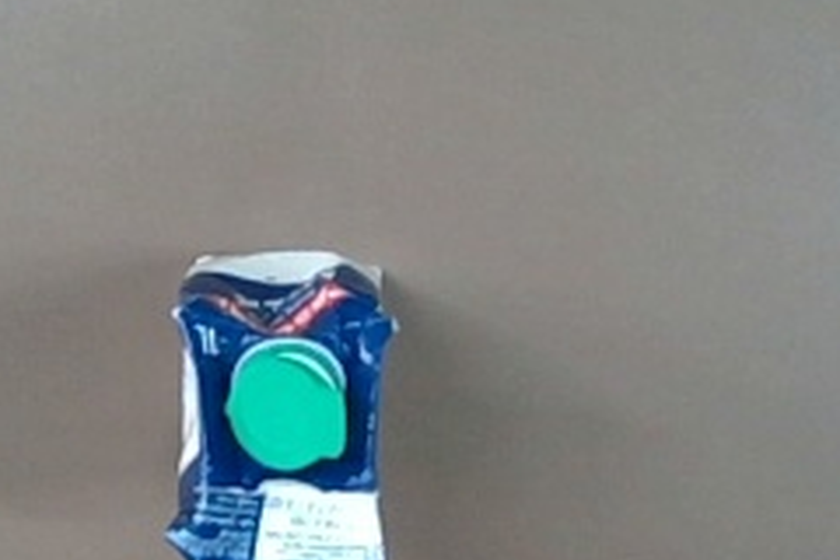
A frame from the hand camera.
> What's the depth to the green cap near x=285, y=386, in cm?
Its depth is about 35.5 cm.
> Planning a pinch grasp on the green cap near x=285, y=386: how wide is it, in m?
Maybe 0.031 m.
